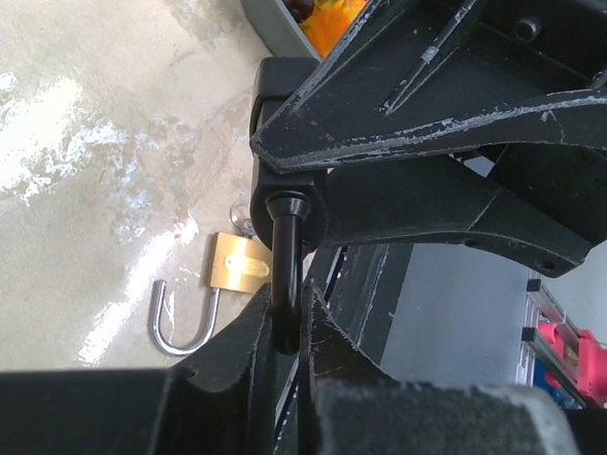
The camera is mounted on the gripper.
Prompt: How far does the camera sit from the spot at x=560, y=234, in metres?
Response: Approximately 0.156 metres.

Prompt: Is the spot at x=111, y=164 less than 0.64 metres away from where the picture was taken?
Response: yes

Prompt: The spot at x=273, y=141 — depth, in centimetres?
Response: The depth is 11.2 centimetres.

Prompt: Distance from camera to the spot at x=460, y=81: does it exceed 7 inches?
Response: no

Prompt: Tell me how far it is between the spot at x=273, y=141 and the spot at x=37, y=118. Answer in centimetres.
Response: I get 26.4 centimetres.

